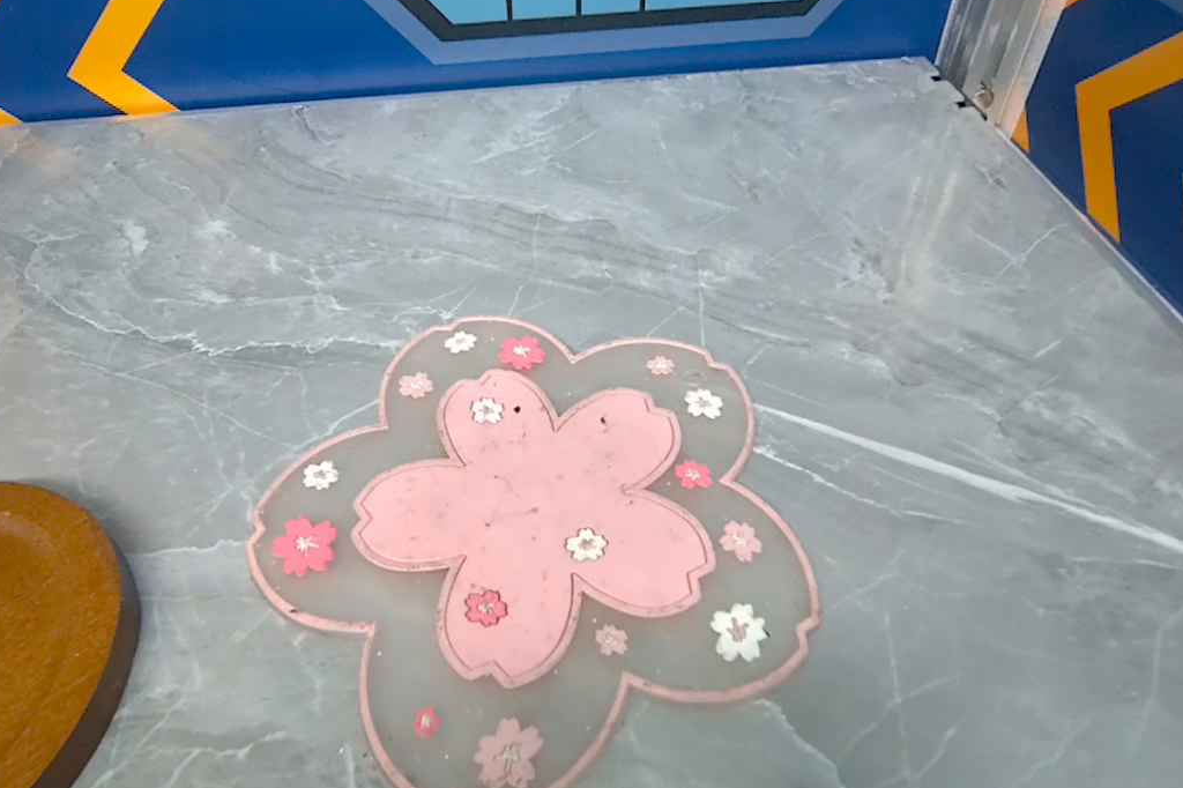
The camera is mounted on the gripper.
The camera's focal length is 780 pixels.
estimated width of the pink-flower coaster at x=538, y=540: 13 cm
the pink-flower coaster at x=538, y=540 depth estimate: 22 cm
